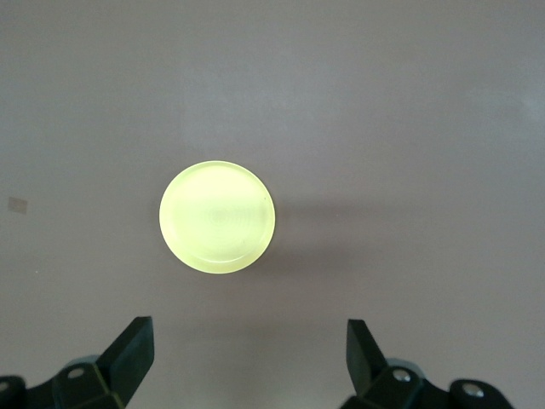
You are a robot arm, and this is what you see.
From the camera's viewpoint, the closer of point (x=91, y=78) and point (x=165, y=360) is point (x=91, y=78).
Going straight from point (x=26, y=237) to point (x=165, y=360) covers 12.4 inches.
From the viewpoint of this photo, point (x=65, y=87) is 20.0 inches away.
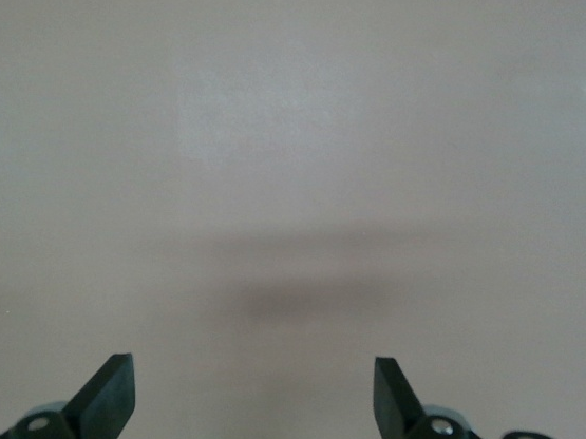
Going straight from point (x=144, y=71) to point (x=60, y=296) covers 13.2 inches.
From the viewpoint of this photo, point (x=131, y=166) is 21.6 inches away.
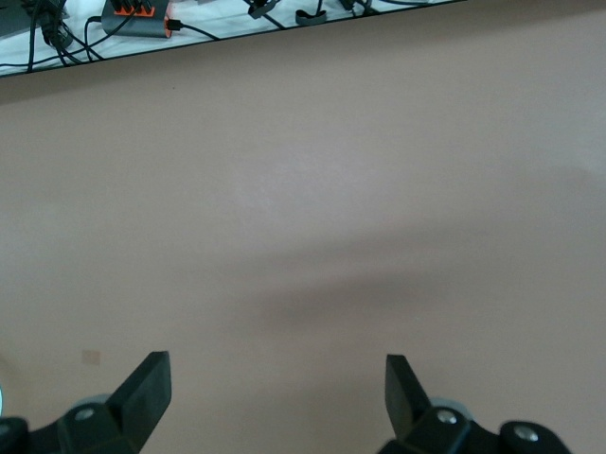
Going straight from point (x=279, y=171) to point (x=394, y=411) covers 18.4 inches.
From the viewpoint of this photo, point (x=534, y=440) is 3.6 inches away.
